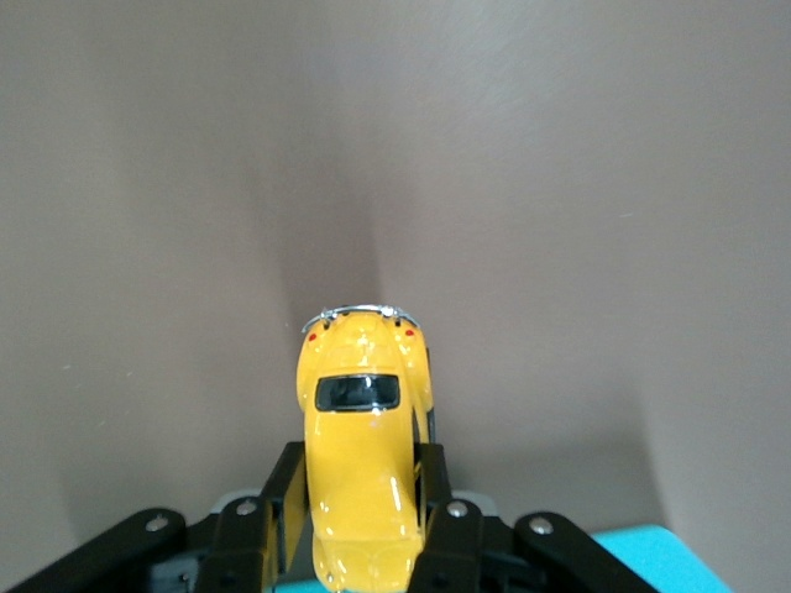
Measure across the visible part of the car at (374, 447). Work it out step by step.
Real span ≈ 3.4 cm
Endpoints: (305, 455), (413, 444)
Span in the image = sqrt((413 - 305)^2 + (455 - 444)^2) = 109 px
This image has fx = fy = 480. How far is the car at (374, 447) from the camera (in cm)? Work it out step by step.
Depth = focal length * real span / span in the image = 480 * 3.4 / 109 = 15.0 cm
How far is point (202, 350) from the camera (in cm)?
26.1
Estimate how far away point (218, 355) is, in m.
0.261
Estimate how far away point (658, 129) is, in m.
0.234
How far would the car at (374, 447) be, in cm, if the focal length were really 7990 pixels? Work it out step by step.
Depth = focal length * real span / span in the image = 7990 * 3.4 / 109 = 249.2 cm
